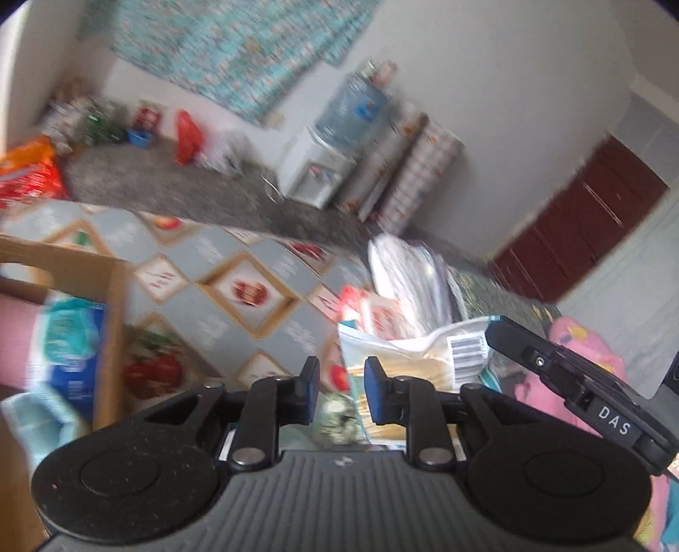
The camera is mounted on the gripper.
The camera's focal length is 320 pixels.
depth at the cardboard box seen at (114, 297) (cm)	23.2
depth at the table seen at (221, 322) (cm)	41.9
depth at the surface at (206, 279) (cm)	44.9
